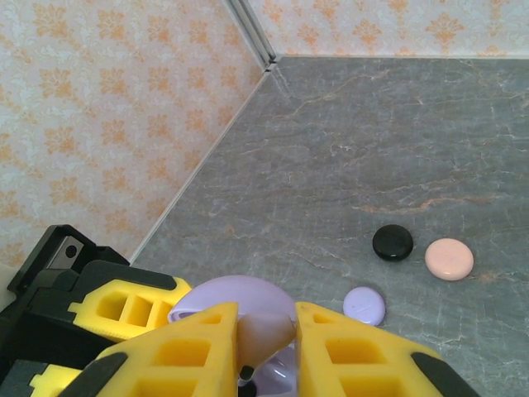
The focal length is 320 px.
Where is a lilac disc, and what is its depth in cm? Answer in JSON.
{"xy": [364, 306], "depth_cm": 38.1}
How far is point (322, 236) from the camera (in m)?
0.478
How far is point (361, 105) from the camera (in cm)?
58.0
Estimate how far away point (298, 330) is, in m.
0.078
